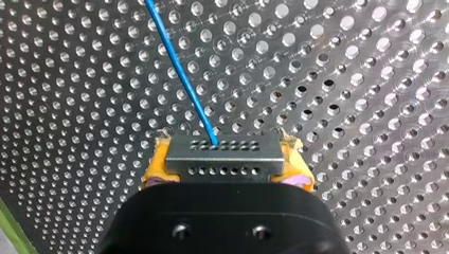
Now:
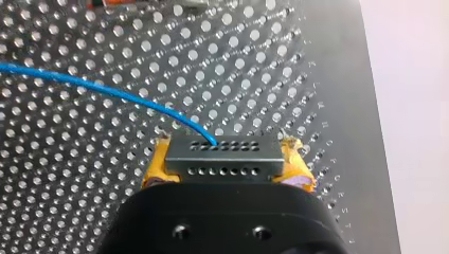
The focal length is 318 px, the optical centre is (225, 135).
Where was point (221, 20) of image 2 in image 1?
out of view
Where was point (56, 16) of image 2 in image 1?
out of view
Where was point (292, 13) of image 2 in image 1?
out of view
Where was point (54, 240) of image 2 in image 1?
hidden
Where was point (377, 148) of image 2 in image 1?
out of view
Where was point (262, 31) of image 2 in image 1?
out of view
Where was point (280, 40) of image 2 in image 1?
out of view
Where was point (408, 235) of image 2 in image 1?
out of view
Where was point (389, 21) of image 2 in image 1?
out of view
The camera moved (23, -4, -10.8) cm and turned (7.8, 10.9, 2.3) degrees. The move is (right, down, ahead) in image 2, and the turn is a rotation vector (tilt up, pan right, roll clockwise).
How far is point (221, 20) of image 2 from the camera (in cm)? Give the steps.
Same point in image 1: out of view, so can't triangulate
Estimated depth ≈ 31.3 cm
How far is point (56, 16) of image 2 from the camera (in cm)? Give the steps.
Same point in image 1: out of view, so can't triangulate
Estimated depth ≈ 32.7 cm
